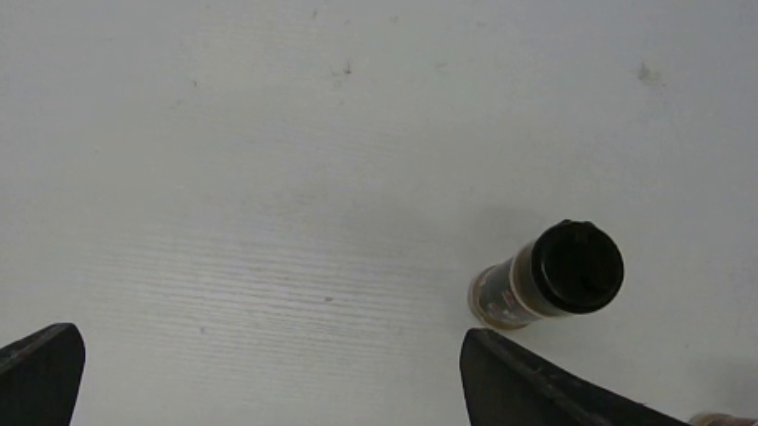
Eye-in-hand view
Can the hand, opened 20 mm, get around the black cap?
No.
